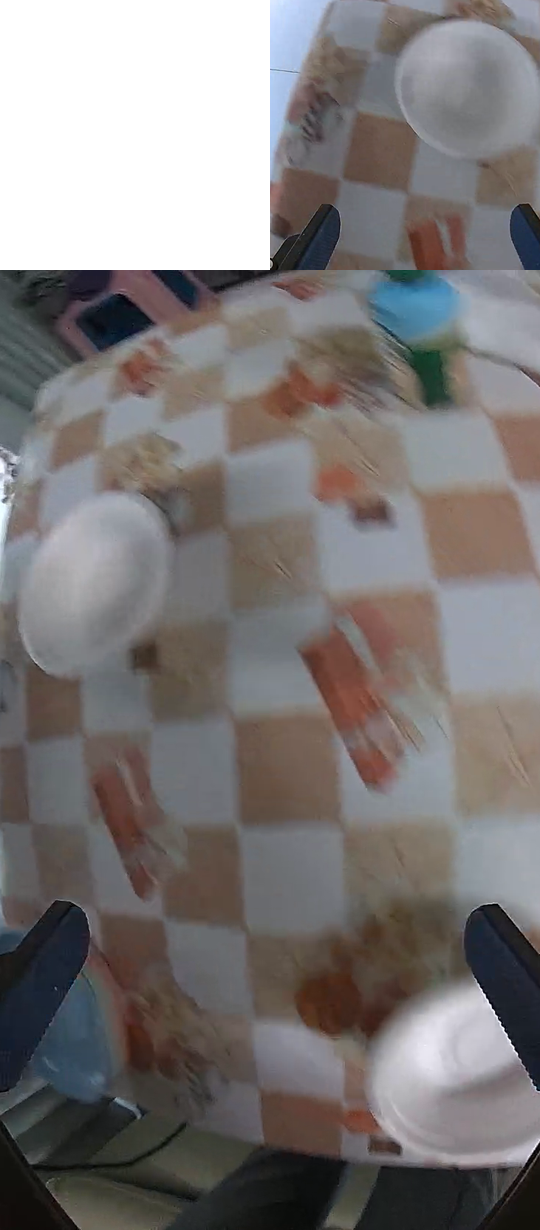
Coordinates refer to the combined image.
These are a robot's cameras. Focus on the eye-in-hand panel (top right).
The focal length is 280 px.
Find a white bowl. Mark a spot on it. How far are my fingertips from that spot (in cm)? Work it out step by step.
Where the fingertips would meet: pixel (427, 209), depth ≈ 13.1 cm
White bowl: pixel (470, 86), depth ≈ 27.4 cm
Ahead = object depth - fingertip depth = 27.4 - 13.1 = 14.3 cm
Right of the fingertips ≈ 4.2 cm
Down from the fingertips ≈ -8.5 cm
Straight-line distance = √(ahead² + right² + down²) = √(14.3² + 4.2² + (-8.5)²) = 17.2 cm
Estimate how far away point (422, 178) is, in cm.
25.5
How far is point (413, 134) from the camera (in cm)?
26.2
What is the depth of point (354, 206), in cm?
24.3
